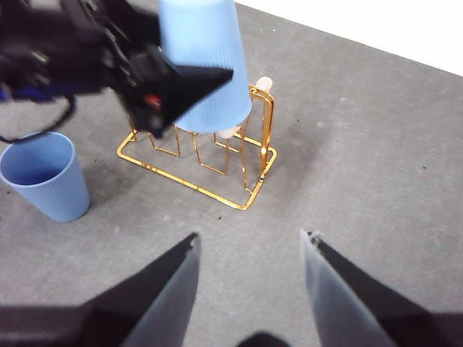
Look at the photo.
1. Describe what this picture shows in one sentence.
A dark gripper holds a blue cup at a gold wire rack on a gray surface, with another blue cup standing to the left and two gray gripper fingers at the bottom edge.
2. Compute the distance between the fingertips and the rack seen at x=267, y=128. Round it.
33 cm.
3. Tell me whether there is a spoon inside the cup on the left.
No, it looks empty.
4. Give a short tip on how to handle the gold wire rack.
Grip it firmly by its metal frame and keep it upright so it doesn't tip over.
